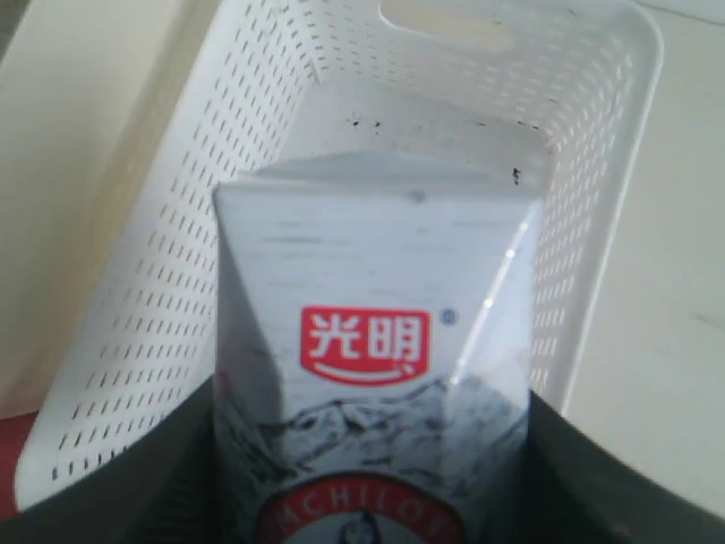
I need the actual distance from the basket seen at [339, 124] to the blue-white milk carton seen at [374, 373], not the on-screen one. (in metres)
0.214 meters

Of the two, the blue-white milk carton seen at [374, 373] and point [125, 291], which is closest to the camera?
the blue-white milk carton seen at [374, 373]

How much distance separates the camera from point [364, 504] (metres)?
0.072 meters

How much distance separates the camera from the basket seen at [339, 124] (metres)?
0.274 meters

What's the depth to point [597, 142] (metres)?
0.200 meters

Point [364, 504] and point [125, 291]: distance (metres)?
0.140 meters

